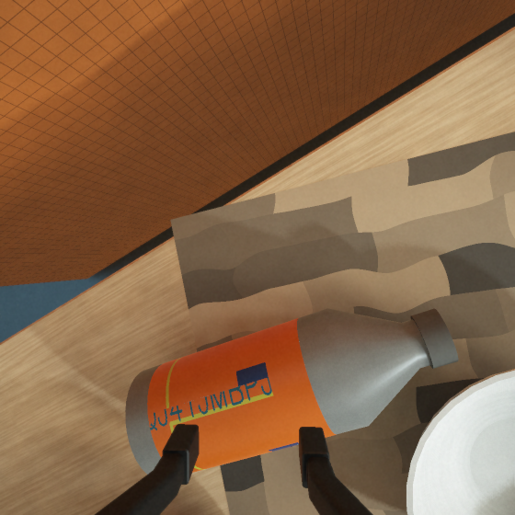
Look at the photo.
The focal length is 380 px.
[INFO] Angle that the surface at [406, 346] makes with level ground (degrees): 32
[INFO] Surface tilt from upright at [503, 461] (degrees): 90
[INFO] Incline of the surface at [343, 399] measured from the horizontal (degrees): 12
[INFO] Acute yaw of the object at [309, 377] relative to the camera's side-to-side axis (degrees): 20
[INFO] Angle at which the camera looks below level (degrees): 77
